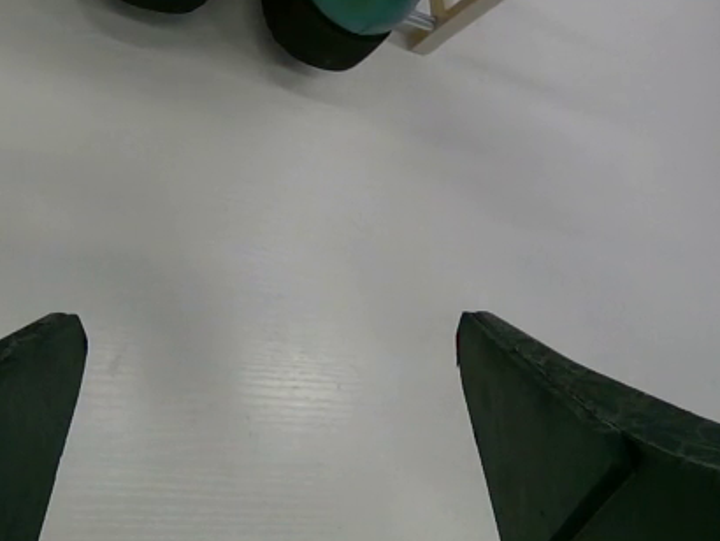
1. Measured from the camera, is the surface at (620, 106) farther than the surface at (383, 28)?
yes
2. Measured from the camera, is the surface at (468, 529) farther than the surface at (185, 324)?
yes
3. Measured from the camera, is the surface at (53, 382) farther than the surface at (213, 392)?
no
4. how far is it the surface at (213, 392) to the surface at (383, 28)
distance from the surface at (213, 392) to the surface at (383, 28) is roughly 0.211 metres
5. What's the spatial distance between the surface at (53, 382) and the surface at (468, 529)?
Between the surface at (53, 382) and the surface at (468, 529), the distance is 0.350 metres.
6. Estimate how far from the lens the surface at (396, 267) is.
Seen from the camera, the surface at (396, 267) lies at a depth of 0.436 metres.
